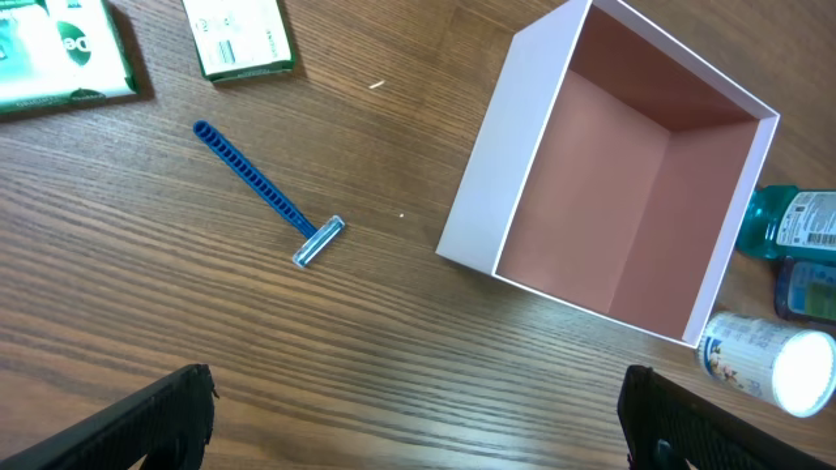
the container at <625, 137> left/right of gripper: right
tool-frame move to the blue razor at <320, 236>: 6.8 cm to the left, 5.9 cm down, 19.6 cm forward
